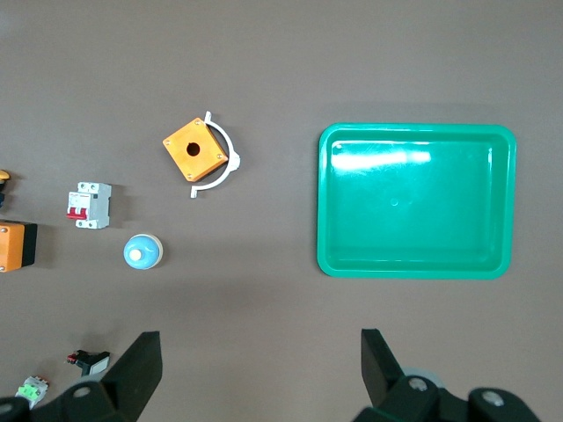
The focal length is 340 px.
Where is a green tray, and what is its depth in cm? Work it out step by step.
Position in the image: (417, 197)
Edge pixels: (319, 199), (513, 202)
Apparent size = √((513 − 319)² + (202 − 199)²) = 194 px
Actual size ≈ 33.3 cm
Depth = focal length × actual size ÷ apparent size = 340 × 33.3 ÷ 194 = 58.4 cm
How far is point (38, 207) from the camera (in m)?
0.62
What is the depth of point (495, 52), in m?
0.58
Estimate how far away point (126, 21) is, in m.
0.59
